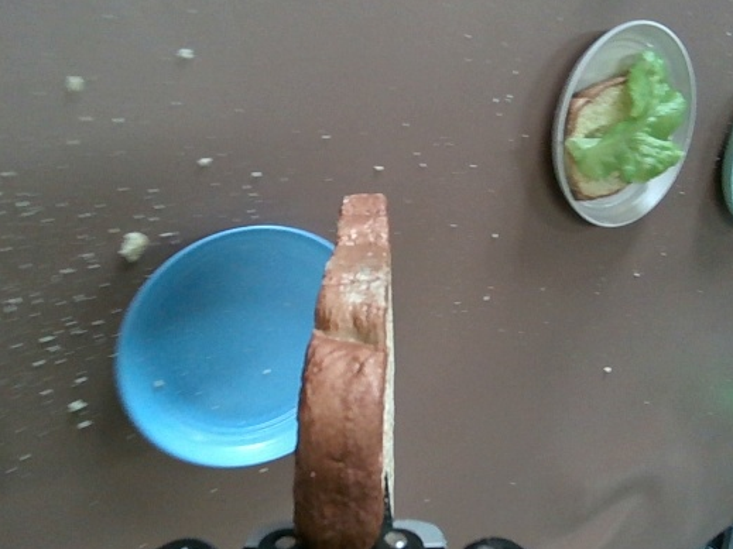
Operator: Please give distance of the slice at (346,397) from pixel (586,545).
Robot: 841 millimeters
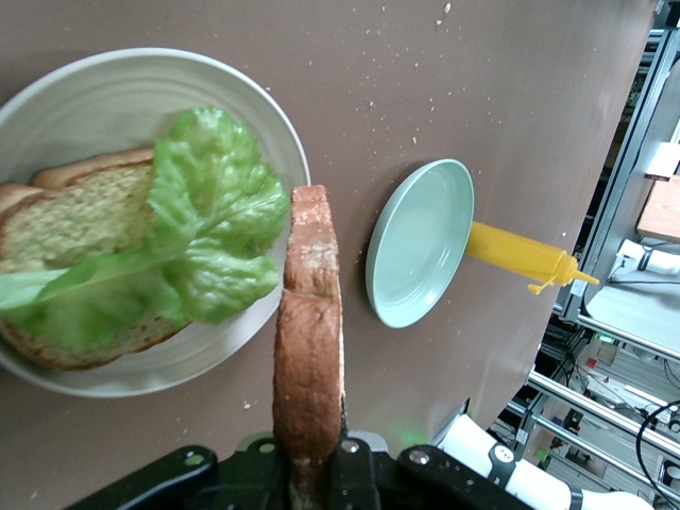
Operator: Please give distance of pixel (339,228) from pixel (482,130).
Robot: 278 millimeters
